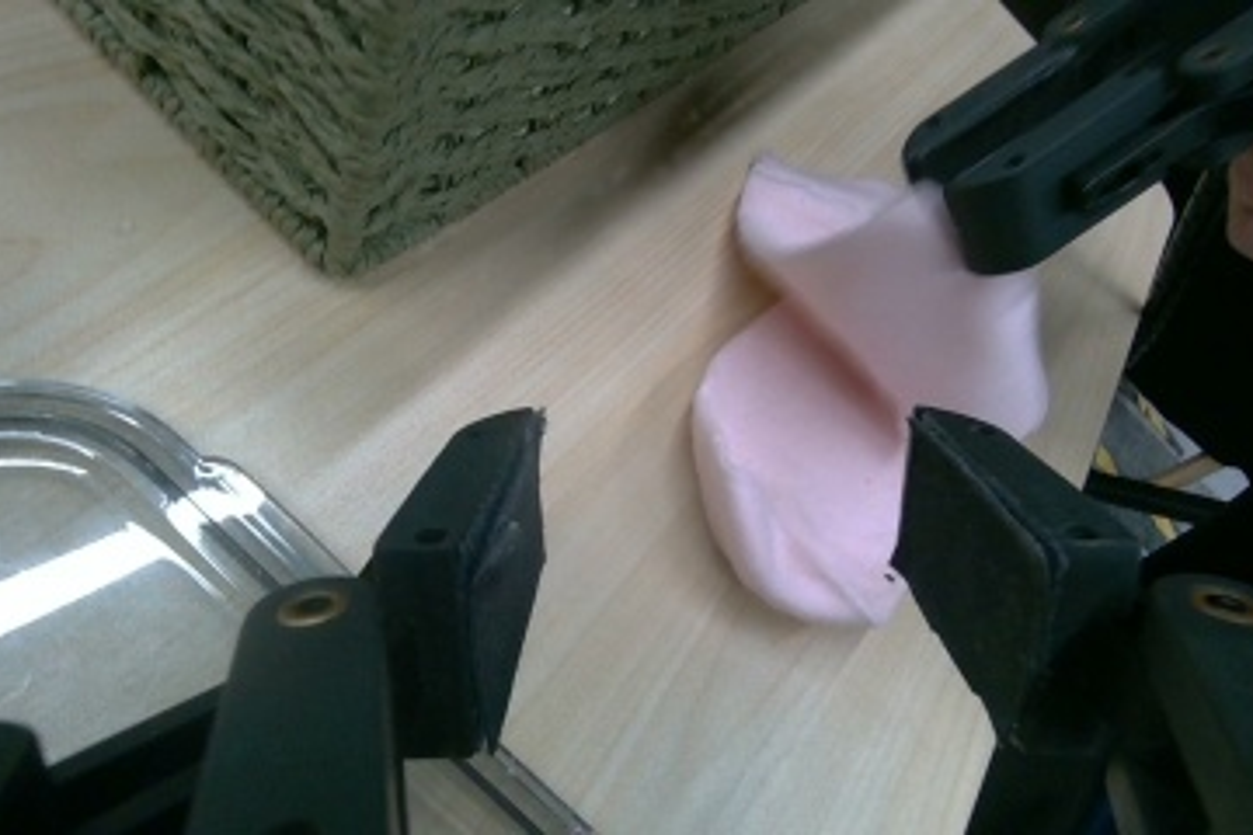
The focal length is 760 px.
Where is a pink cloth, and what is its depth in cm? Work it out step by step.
Location: (875, 259)
Endpoints: (820, 622), (919, 188)
Apparent size = √((919 - 820)² + (622 - 188)²) = 445 px
Actual size ≈ 10.0 cm
Distance from the camera = focal length · actual size / apparent size = 760 · 10.0 / 445 = 17.1 cm
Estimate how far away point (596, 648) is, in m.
0.16
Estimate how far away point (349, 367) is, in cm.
16.1
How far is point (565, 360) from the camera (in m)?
0.19
